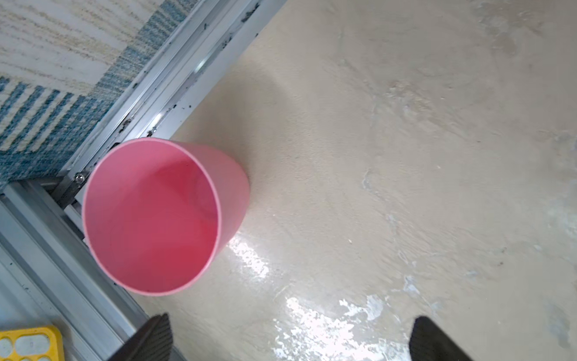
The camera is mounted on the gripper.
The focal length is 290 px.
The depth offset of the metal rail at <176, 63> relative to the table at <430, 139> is 6 cm.
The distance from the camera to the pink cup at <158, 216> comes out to 22 cm.
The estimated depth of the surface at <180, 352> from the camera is 28 cm.
